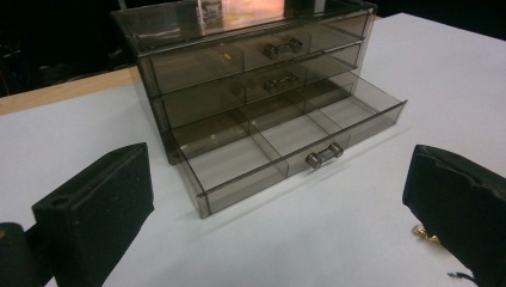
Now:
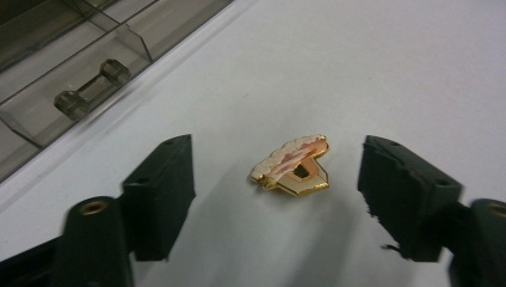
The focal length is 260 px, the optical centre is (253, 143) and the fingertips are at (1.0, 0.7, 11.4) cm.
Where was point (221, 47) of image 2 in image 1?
[388, 150]
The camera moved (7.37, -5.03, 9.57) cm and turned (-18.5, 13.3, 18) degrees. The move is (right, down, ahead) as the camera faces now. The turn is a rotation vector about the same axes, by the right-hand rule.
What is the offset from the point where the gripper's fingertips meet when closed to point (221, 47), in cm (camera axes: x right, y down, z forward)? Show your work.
Same point in image 1: (388, 150)
Lens distortion: small
With the camera's turn undone = (388, 150) rotated by (18.5, -13.3, -18) degrees = (308, 35)
Disparity in x = 308 - 221 = 87 px
Pixels from centre = 308 - 253 = 55 px
Depth = (focal length · move right - pixels from centre · move ahead) / disparity = (260 · 7.37 - 55 · 9.57) / 87 = (1916.2 - 526.35) / 87 = 1389.85 / 87 = 16.0 cm
Right of the camera = (x - centre x) · depth / focal length = (221 - 253) · 16.0 / 260 = -2.0 cm
Down from the camera = (y - centre y) · depth / focal length = (47 - 143) · 16.0 / 260 = -5.9 cm
From the fingertips = (right, down, depth) - fingertips = (-2.0, -5.9, 16.0) - (1.0, 0.7, 11.4) = (-3.0, -6.6, 4.6) cm
Would closing now pinch that exact spot? no
